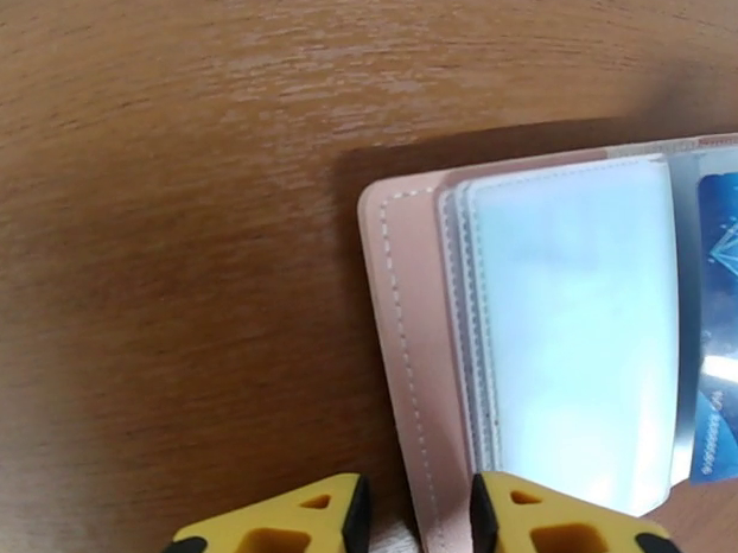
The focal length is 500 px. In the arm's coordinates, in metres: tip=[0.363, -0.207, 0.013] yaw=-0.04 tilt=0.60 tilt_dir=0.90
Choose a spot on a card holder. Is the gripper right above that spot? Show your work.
Card holder: at (402, 338)
Where the gripper would land: (434, 477)
Offset right in the image ~ -0.007 m
Offset up in the image ~ 0.031 m
Image right, in the arm's axes = (cos(yaw), sin(yaw)) = (cos(-0.04), sin(-0.04)) = (0.999, -0.040)
Image up, in the arm's axes = (-sin(yaw), cos(yaw)) = (0.040, 0.999)
Move = offset right * image right + offset up * image up = -0.007 * (0.999, -0.040) + 0.031 * (0.040, 0.999) = (-0.006, 0.031) m
New position = tip + move = (0.363, -0.207) + (-0.006, 0.031) = (0.357, -0.176) m
Distance to move = sqrt((-0.006)**2 + 0.031**2) = 0.032 m
Lined up (within 0.02 m)? 0.032 >= 0.02, so no
